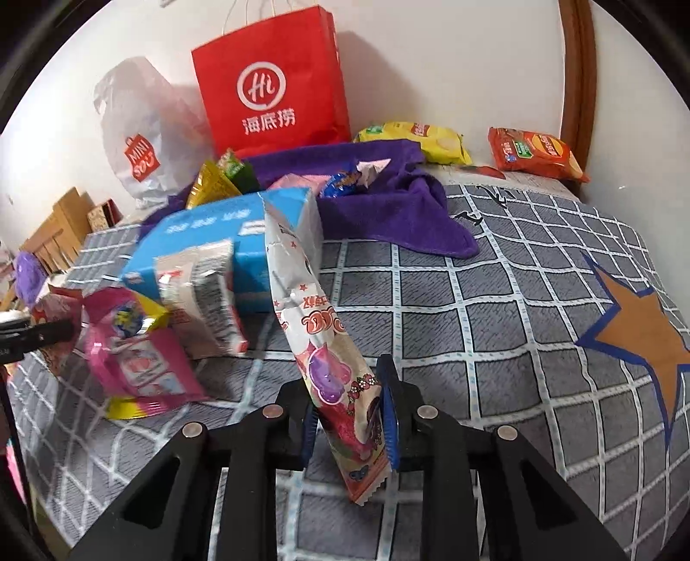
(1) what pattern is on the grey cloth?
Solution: It has a grid of pale criss-crossing lines.
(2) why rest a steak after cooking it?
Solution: so it keeps more of its juices when cut
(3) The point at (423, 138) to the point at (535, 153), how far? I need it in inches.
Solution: 8.0 inches.
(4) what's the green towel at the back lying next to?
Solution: the towel is purple, not green; it's by a blue box
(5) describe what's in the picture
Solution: A black two-finger gripper is around a long white candy packet above a grey checked cloth, with other snack packets, a blue box, a purple towel and shopping bags behind it.
